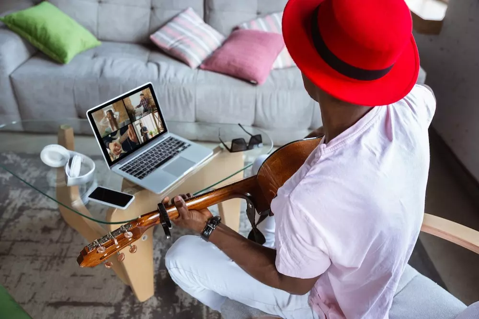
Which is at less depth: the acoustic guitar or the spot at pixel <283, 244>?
The spot at pixel <283, 244>.
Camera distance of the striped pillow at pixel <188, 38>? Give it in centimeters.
232 cm.
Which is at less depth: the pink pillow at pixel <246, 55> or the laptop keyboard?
The laptop keyboard.
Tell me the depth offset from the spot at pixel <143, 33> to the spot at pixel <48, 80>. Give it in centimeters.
-35 cm.
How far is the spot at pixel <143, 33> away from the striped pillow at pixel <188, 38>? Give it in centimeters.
27 cm.
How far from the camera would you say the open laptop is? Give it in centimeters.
163 cm.
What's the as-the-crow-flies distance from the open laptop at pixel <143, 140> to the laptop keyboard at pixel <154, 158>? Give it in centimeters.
7 cm.
